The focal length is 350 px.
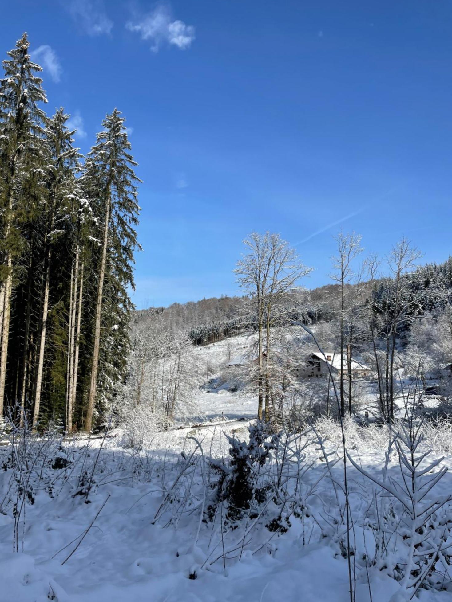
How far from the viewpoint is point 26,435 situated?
533cm

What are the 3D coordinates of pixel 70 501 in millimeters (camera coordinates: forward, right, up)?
(4714, -2093, -2697)

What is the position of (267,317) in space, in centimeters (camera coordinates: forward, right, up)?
(1608, 193, -77)

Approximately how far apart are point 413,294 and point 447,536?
15895 millimetres

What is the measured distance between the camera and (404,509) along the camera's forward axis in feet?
10.6

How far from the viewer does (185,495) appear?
4.52 m

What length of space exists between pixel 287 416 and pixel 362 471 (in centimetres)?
1259

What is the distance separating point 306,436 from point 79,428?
12934mm

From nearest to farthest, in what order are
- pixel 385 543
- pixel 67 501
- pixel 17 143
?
pixel 385 543
pixel 67 501
pixel 17 143

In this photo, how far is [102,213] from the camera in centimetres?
1689

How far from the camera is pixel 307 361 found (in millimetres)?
16273

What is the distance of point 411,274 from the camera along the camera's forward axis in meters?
17.6

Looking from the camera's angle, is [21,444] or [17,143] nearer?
[21,444]

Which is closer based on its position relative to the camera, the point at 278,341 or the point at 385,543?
the point at 385,543

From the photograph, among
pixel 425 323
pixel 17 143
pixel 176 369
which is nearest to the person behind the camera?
pixel 17 143

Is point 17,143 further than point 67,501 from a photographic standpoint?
Yes

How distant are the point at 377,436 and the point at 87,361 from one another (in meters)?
14.3

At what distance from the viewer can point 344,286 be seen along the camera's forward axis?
18.9 meters

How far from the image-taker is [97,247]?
16960mm

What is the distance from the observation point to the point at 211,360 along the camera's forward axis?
6783 cm

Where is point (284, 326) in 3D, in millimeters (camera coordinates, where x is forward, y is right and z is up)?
(16395, 2740, -1174)

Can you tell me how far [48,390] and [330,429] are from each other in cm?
1294

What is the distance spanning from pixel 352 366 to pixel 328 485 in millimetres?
22871
